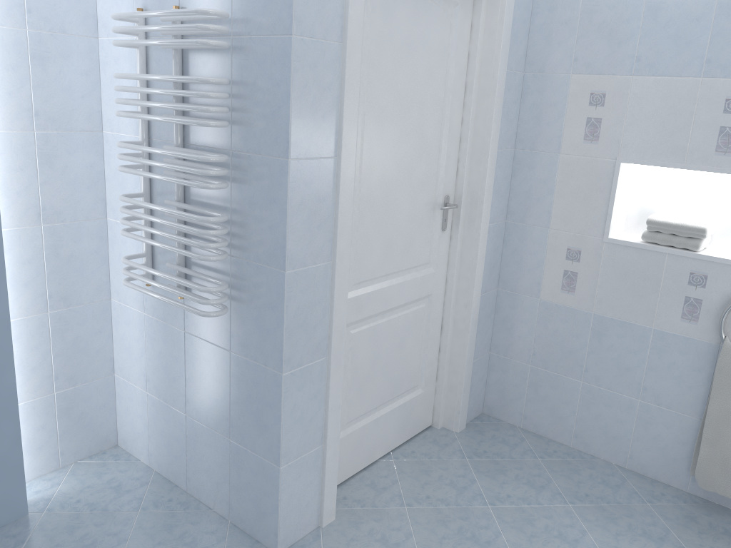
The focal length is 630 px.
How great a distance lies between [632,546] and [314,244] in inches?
63.3

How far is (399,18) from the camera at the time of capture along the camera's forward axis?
2232 mm

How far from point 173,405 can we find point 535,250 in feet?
5.59

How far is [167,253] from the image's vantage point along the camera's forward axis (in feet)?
7.43

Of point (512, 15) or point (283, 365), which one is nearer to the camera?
point (283, 365)

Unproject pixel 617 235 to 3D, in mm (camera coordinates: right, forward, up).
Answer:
(1094, 2744, 166)

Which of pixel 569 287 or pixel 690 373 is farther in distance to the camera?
pixel 569 287

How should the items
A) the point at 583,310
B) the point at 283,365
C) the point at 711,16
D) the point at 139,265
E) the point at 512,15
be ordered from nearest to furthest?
1. the point at 283,365
2. the point at 139,265
3. the point at 711,16
4. the point at 512,15
5. the point at 583,310

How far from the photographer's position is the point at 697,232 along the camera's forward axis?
2.49 meters

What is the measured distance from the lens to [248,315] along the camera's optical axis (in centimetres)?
204

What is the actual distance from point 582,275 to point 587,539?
1.09m

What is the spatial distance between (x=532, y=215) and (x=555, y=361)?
0.69 metres

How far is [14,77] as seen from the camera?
2.12 m

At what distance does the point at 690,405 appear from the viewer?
2602 mm

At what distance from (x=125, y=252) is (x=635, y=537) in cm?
221

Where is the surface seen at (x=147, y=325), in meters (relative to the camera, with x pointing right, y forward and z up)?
(-0.84, 2.43, -0.20)

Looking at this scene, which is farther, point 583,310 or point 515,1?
point 583,310

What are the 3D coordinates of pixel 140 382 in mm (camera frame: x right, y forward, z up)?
(-903, 2538, -436)

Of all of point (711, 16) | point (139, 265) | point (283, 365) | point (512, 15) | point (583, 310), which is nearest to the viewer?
point (283, 365)

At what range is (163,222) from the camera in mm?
2007

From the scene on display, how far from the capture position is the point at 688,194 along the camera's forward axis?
8.68ft

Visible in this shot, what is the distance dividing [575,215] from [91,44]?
2.05 metres

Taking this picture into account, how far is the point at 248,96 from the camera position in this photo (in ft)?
6.12
